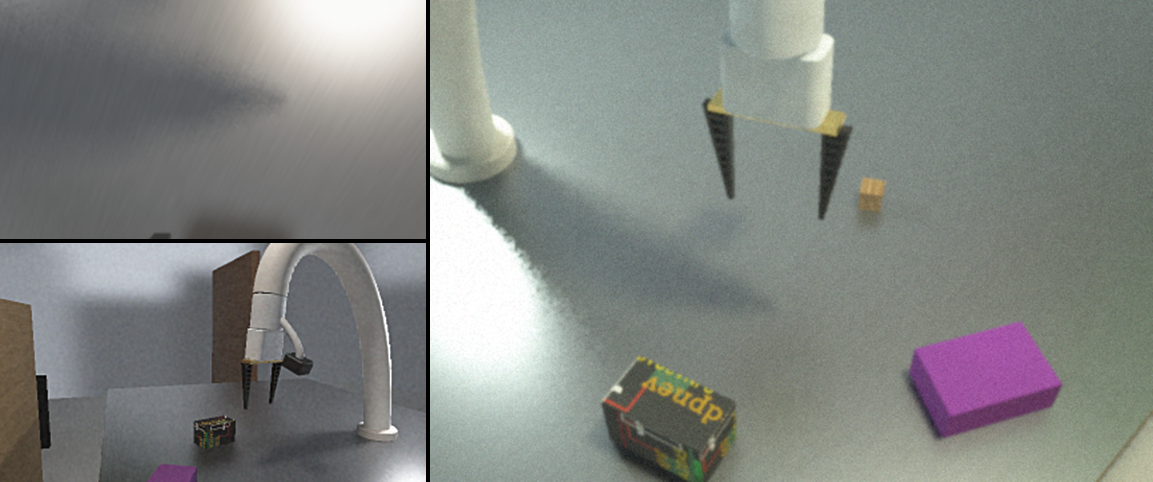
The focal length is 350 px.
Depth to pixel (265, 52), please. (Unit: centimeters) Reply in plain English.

About 19.0cm.

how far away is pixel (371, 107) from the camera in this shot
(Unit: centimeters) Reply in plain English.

Estimated at 19.5cm.

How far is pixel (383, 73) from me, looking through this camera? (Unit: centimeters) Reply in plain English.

18.7cm or so.

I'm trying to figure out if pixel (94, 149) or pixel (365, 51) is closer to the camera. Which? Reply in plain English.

I'd say pixel (365, 51).

